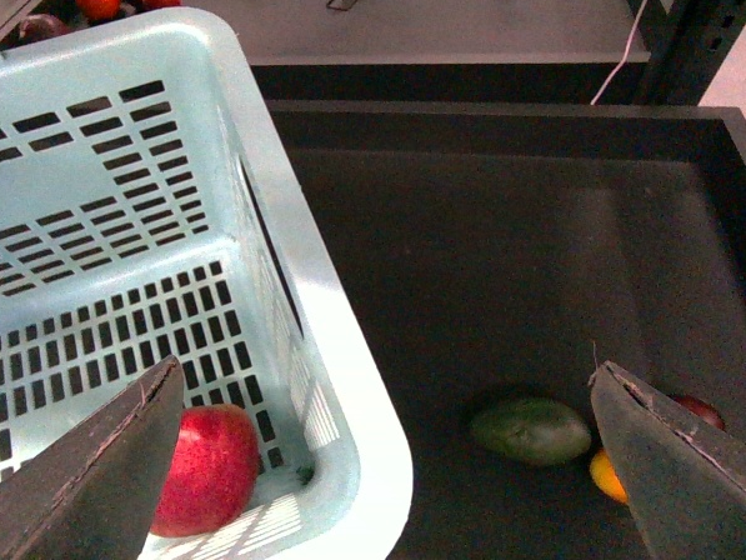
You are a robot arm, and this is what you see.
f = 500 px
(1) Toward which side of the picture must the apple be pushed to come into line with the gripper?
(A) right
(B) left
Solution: A
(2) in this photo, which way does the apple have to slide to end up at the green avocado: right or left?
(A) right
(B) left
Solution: A
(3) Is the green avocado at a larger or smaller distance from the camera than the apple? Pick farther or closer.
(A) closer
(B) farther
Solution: B
